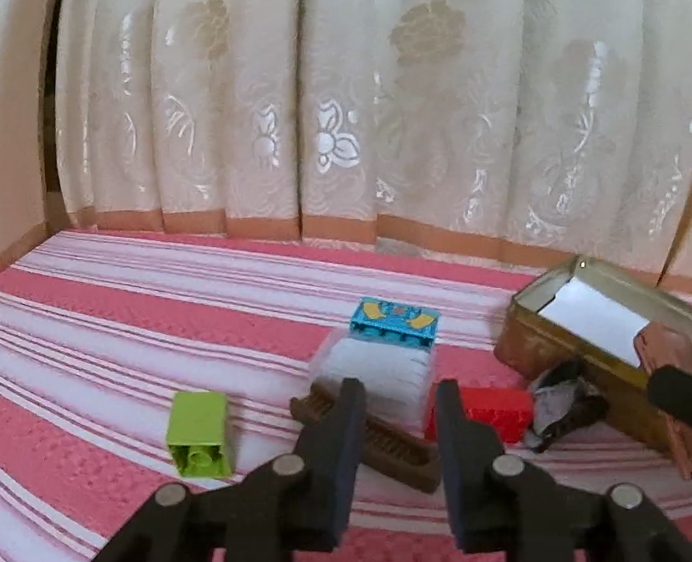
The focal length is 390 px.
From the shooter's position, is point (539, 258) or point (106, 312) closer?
point (106, 312)

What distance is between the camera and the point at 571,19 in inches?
12.21

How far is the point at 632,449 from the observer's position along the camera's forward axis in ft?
0.67

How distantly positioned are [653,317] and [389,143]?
14.59 inches

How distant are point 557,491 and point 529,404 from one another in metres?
0.17

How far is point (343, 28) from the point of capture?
1.103ft

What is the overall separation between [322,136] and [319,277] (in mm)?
150

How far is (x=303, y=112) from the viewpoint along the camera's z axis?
395mm

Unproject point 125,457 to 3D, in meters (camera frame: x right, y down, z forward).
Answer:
(-0.135, 0.102, 0.190)

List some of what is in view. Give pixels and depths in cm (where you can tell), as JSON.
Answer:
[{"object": "black hair clip", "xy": [564, 412], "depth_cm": 20.6}, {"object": "blue box", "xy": [393, 324], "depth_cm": 28.3}, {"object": "red brick", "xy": [488, 412]}, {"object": "white brush", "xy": [376, 363], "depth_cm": 25.8}, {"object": "green brick", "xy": [199, 434], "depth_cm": 18.0}, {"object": "brown comb", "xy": [392, 443], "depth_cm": 20.5}]

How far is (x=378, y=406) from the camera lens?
236 millimetres

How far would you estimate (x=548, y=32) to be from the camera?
1.091ft

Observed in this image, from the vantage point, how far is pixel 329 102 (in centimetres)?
37.6

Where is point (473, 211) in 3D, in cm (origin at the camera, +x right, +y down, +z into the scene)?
(14.7, -8.2, 43.4)

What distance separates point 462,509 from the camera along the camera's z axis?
0.06 m

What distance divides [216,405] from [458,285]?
11.66 inches

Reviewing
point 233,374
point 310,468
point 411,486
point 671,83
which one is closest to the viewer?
point 310,468

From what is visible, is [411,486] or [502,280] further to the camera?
[502,280]
